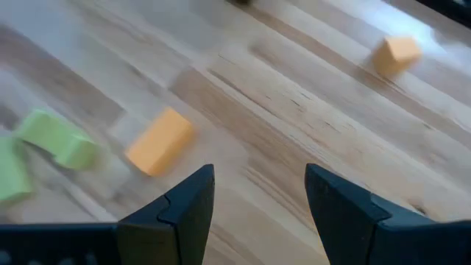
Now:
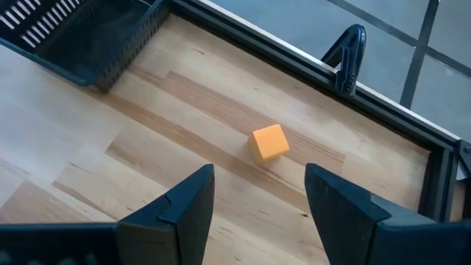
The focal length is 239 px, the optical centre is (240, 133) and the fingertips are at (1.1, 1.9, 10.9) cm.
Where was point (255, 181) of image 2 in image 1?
[379, 90]
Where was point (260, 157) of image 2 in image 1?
[391, 60]
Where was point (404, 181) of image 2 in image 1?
out of view
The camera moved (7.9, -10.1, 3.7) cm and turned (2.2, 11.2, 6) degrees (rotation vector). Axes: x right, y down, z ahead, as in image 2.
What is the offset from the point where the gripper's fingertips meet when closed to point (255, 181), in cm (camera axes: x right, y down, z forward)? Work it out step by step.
In image 1: (379, 90)
Lens distortion: small
With the camera's turn undone = (379, 90) rotated by (-2.2, -11.2, -6) degrees = (317, 92)
Shift in y = 92 - 181 = -89 px
Pixels from centre = 92 - 133 = -41 px
Depth = (focal length * move down - pixels from centre * move ahead) / shift = (239 * (-10.1) - (-41) * 3.7) / (-89) = (-2413.9 - (-151.7)) / (-89) = -2262.2 / (-89) = 25.4 cm
Right of the camera = (x - centre x) * depth / focal length = (255 - 240) * 25.4 / 239 = 1.6 cm
Down from the camera = (y - centre y) * depth / focal length = (181 - 133) * 25.4 / 239 = 5.1 cm
From the fingertips = (right, down, depth) - fingertips = (1.6, 5.1, 25.4) - (1.1, 1.9, 10.9) = (0.5, 3.2, 14.5) cm
Between the fingers? no
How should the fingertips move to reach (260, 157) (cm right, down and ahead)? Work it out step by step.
In image 1: (391, 60)
Lens distortion: small
With the camera's turn undone = (391, 60) rotated by (-2.2, -11.2, -6) degrees = (324, 65)
Shift in y = 65 - 157 = -92 px
Pixels from centre = 65 - 133 = -68 px
Depth = (focal length * move down - pixels from centre * move ahead) / shift = (239 * (-10.1) - (-68) * 3.7) / (-92) = (-2413.9 - (-251.6)) / (-92) = -2162.3 / (-92) = 23.5 cm
Right of the camera = (x - centre x) * depth / focal length = (260 - 240) * 23.5 / 239 = 2.0 cm
Down from the camera = (y - centre y) * depth / focal length = (157 - 133) * 23.5 / 239 = 2.4 cm
From the fingertips = (right, down, depth) - fingertips = (2.0, 2.4, 23.5) - (1.1, 1.9, 10.9) = (0.9, 0.5, 12.6) cm
Between the fingers? no
